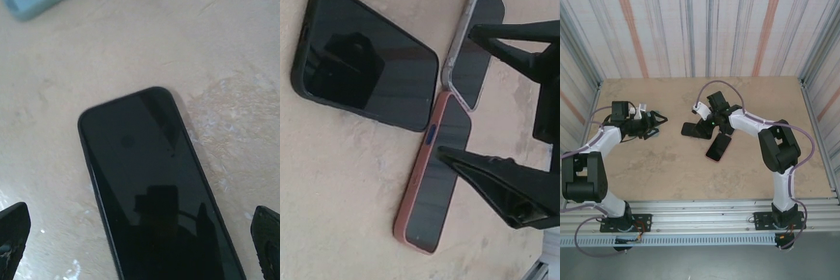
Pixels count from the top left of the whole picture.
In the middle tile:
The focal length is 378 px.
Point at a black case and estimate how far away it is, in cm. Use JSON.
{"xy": [366, 59], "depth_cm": 26.8}
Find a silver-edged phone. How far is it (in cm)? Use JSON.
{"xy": [468, 71], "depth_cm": 40.1}
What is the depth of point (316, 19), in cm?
22.8
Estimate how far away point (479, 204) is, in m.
0.476
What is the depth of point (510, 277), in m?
0.603
